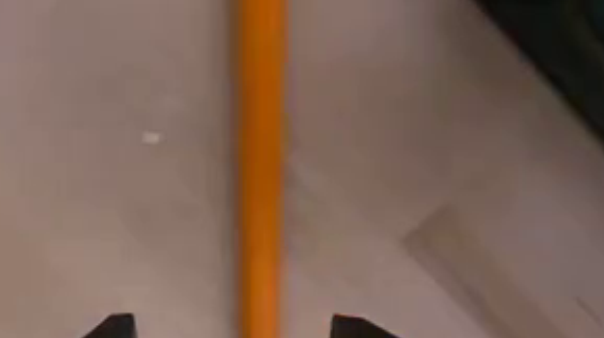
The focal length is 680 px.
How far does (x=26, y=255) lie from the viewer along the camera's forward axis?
0.125 m

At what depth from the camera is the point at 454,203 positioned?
0.436 feet

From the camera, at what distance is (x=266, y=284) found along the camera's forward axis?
13.1cm

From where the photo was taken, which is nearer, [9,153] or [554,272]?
[9,153]

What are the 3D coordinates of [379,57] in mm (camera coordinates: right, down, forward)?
(13, -19, 124)

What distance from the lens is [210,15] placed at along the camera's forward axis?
0.118 meters

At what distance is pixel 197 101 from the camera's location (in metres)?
0.121

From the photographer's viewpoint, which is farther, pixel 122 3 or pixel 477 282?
pixel 477 282

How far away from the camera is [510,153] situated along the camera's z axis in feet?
0.431

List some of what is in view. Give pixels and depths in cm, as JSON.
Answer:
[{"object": "orange pencil", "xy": [258, 220], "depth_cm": 12.7}]

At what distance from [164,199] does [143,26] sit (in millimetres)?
31

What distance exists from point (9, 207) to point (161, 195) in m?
0.029

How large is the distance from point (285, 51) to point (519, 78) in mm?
41

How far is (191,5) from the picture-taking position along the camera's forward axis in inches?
4.60

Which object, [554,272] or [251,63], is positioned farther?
[554,272]

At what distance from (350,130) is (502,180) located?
0.030 meters

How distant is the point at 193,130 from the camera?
4.83 inches

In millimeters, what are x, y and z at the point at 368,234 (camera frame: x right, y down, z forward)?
(12, 13, 133)
